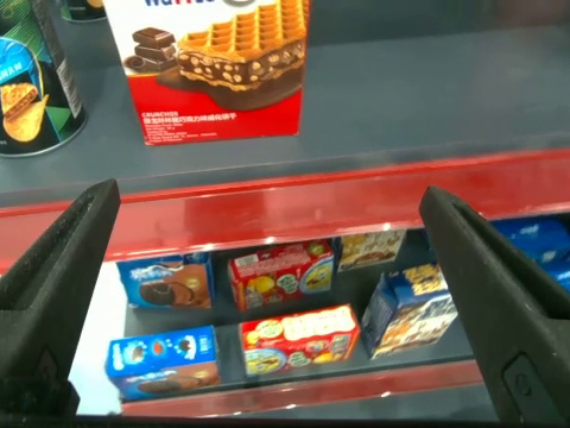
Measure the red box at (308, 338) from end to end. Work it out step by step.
Actual size ≈ 14.8 cm
Edges: (243, 349), (358, 330)
Size in pixels = √((358 - 243)² + (349 - 330)²) = 117 px
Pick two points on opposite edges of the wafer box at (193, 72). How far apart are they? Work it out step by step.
Actual size ≈ 9.3 cm
Edges: (125, 72), (302, 72)
Size in pixels = 302 - 125 = 177 px
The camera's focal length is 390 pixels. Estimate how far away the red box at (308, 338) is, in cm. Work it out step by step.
Distance = focal length · actual size / size in pixels = 390 · 14.8 / 117 = 49.3 cm
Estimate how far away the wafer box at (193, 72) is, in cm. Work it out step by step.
Distance = focal length · actual size / size in pixels = 390 · 9.3 / 177 = 20.5 cm
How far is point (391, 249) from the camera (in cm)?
61.2
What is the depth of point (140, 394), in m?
0.494
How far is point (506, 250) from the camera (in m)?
0.095
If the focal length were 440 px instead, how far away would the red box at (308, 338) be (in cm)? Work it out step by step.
Distance = focal length · actual size / size in pixels = 440 · 14.8 / 117 = 55.7 cm
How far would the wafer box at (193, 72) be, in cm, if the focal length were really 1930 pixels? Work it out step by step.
Distance = focal length · actual size / size in pixels = 1930 · 9.3 / 177 = 101.4 cm
